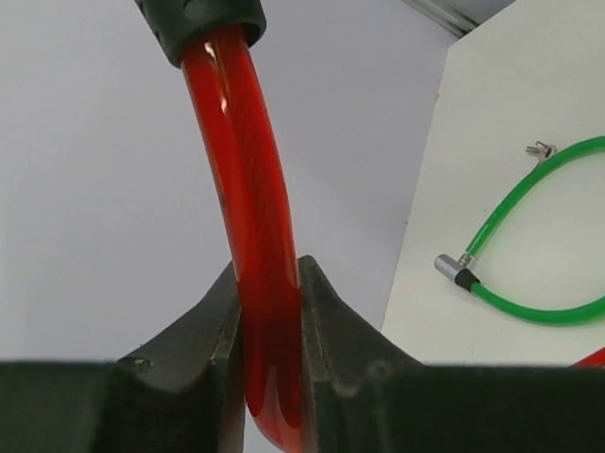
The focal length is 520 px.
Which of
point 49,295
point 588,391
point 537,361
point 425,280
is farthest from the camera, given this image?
point 425,280

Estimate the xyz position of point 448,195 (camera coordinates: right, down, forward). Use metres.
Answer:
(0.194, -0.042, 0.696)

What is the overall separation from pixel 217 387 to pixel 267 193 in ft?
0.133

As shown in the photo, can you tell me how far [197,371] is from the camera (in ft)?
0.232

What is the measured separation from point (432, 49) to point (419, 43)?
0.088 ft

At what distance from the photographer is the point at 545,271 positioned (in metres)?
0.502

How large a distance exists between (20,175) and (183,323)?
536 millimetres

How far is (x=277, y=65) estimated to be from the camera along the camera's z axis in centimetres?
71.1

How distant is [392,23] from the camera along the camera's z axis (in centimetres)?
81.9

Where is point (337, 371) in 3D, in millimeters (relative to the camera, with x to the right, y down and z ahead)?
(5, 20, 73)

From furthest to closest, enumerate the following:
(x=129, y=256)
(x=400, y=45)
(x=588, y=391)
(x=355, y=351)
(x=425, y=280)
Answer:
(x=400, y=45) → (x=425, y=280) → (x=129, y=256) → (x=355, y=351) → (x=588, y=391)

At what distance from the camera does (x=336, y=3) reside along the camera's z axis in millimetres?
776

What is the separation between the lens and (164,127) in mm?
624

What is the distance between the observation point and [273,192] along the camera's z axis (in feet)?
0.320

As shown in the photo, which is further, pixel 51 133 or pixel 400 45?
pixel 400 45

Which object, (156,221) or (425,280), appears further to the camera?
(425,280)

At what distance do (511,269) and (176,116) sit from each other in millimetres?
424

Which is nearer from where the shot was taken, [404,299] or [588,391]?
[588,391]

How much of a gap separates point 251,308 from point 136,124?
1.831ft

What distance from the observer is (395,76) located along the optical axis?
2.627 feet

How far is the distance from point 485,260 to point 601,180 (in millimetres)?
147

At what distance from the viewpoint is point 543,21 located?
656 millimetres

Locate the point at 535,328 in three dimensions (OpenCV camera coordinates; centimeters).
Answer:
(21.5, 9.4, 48.8)
